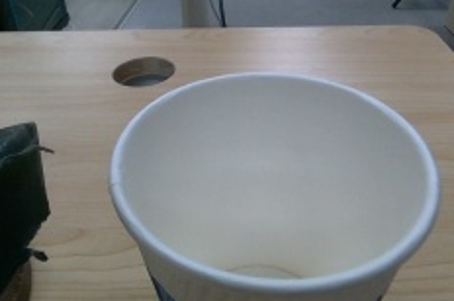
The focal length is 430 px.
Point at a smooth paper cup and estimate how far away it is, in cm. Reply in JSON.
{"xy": [274, 202], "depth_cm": 15.6}
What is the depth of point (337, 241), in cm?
14.4
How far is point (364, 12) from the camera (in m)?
2.16
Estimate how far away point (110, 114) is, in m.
0.29
